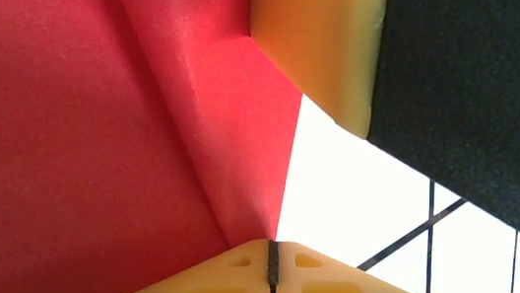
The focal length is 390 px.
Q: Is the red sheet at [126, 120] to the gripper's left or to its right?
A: left
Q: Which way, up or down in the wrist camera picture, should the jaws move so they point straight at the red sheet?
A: up
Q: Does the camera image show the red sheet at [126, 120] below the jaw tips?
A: no
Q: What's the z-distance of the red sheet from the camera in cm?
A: 6.9
